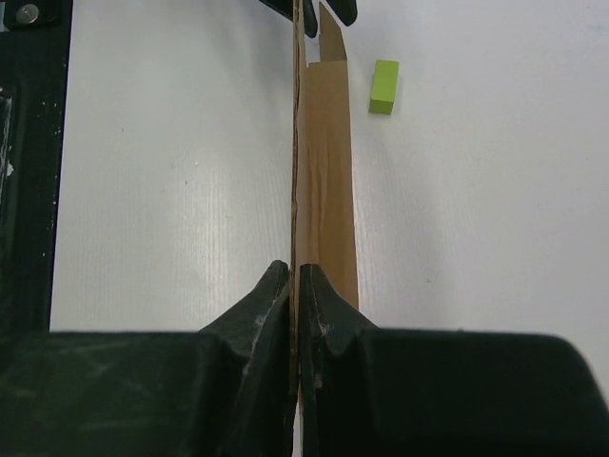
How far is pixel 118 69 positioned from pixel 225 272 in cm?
28.6

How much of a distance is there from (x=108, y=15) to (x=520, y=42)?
49.9 cm

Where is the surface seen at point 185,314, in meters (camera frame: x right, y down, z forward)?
(-0.115, 0.088, 0.367)

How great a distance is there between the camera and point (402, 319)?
352 millimetres

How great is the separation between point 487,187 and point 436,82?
0.430ft

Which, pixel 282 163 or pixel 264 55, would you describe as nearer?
pixel 282 163

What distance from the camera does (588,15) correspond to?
42.2 centimetres

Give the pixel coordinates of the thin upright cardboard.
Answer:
(325, 171)

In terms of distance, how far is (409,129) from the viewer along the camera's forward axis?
1.315 feet

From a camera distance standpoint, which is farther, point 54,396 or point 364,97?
point 364,97

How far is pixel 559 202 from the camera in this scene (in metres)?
0.37

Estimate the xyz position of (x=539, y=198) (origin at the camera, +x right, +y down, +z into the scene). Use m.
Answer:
(0.239, -0.027, 0.373)

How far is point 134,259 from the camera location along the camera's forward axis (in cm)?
38.5

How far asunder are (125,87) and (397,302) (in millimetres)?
392

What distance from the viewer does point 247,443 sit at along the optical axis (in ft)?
0.17

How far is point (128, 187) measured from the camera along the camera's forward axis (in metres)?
0.41

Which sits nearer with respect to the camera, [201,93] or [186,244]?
[186,244]

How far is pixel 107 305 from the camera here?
1.229 ft
